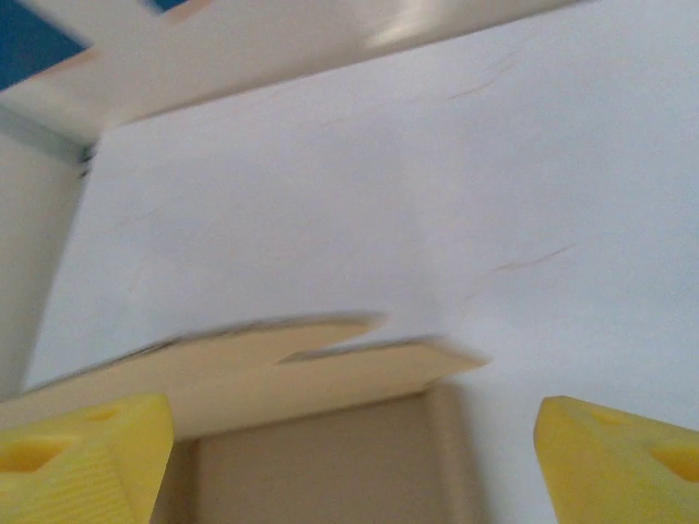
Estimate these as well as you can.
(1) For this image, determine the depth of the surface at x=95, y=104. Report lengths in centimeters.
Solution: 63.7 centimeters
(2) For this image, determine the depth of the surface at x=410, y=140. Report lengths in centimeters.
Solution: 40.9 centimeters
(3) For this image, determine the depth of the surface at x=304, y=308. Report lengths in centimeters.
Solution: 41.4 centimeters
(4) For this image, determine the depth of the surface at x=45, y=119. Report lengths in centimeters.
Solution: 69.5 centimeters
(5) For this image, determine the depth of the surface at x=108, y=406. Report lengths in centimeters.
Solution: 8.3 centimeters
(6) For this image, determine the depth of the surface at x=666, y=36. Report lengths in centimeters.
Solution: 32.3 centimeters
